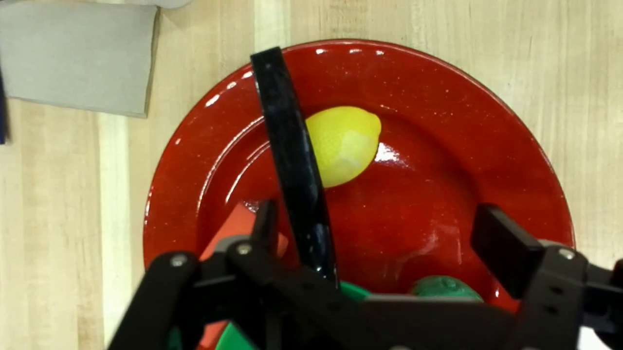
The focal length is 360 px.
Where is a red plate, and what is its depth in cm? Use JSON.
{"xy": [438, 82], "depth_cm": 20.6}
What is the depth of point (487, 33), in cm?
21.5
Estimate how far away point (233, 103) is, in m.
0.228
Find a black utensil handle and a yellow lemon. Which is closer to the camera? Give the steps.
Black utensil handle: at (297, 166), depth ≈ 16.5 cm
Yellow lemon: at (348, 146), depth ≈ 20.3 cm
Compare the depths: 16.5 < 20.3
Closer to the camera: black utensil handle
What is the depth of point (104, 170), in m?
0.279
